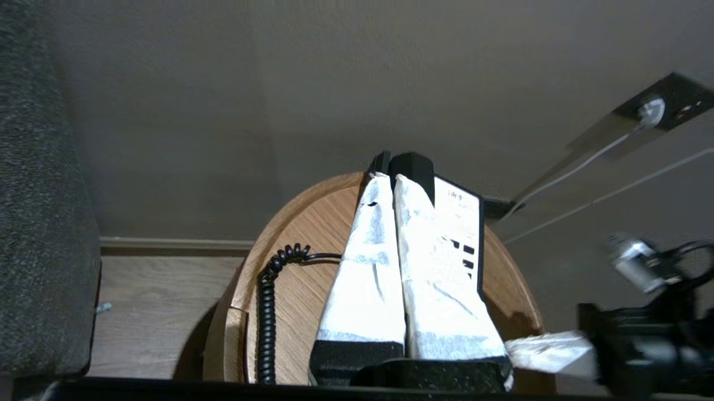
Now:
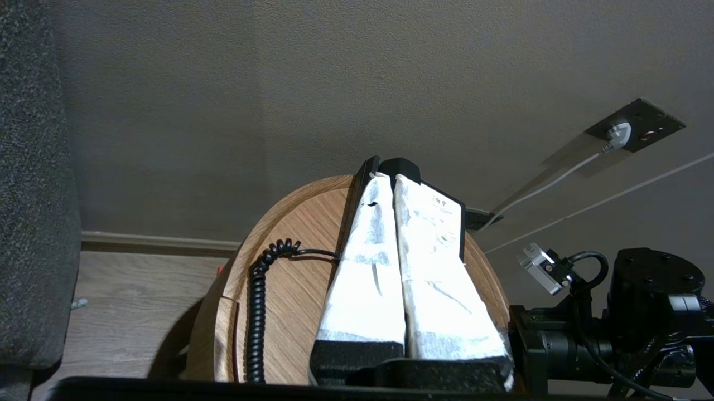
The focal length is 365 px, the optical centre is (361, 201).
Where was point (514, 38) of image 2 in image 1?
[531, 16]
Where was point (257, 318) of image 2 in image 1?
[268, 329]
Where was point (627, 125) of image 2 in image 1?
[660, 101]
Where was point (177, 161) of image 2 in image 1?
[187, 165]
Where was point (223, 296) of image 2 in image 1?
[231, 307]
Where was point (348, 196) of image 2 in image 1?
[358, 195]
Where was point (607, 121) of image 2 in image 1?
[638, 99]
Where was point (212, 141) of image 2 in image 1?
[220, 143]
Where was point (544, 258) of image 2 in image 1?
moved
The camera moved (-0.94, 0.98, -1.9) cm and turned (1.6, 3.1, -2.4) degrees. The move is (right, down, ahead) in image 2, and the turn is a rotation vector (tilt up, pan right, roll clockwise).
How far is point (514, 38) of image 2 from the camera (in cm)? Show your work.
Same point in image 1: (531, 16)
Lens distortion: small
Without the rotation = (531, 16) rotated by (-1.6, -3.1, 2.4) degrees = (513, 39)
Disparity in x = 513 - 514 = -1 px, too small to triangulate
Depth by eye ≈ 42.4 cm
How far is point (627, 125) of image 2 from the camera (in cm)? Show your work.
Same point in image 1: (660, 101)
Lens distortion: small
Without the rotation = (660, 101) rotated by (-1.6, -3.1, 2.4) degrees = (630, 127)
Disparity in x = 630 - 627 = 3 px, too small to triangulate
Depth by eye ≈ 60.8 cm
